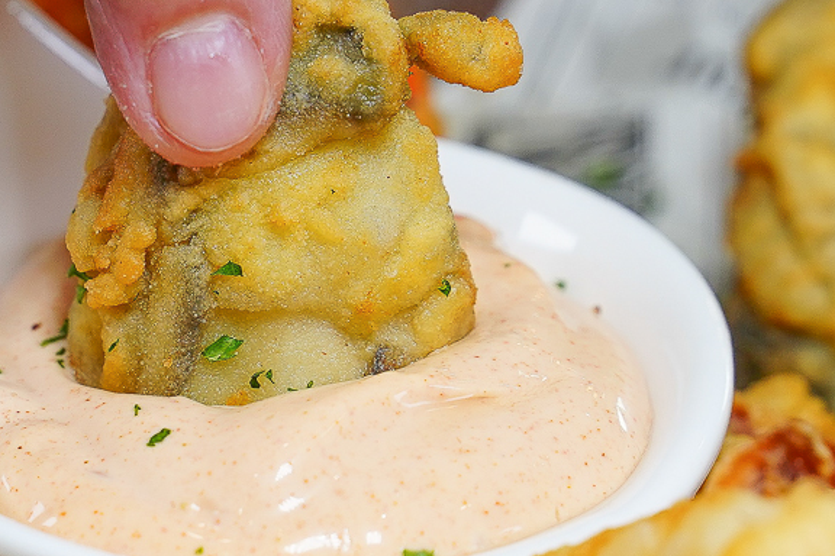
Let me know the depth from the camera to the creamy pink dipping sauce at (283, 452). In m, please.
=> 0.162
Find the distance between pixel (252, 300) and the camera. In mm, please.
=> 179
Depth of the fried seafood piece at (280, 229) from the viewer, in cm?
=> 17.7
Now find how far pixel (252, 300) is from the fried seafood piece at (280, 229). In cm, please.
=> 0.7
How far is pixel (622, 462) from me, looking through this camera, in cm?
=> 17.1
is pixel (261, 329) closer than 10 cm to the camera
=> nope
